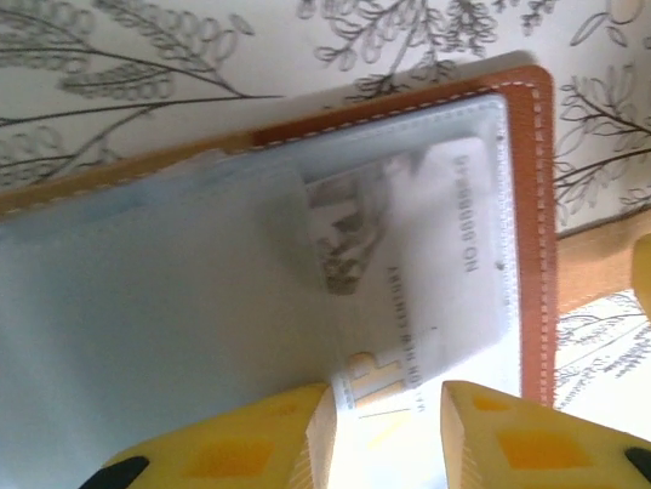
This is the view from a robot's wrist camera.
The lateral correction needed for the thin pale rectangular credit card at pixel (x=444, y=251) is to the right.
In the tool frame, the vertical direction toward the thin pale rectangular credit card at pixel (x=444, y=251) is up.
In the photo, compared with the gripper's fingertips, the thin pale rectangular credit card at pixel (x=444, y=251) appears higher.
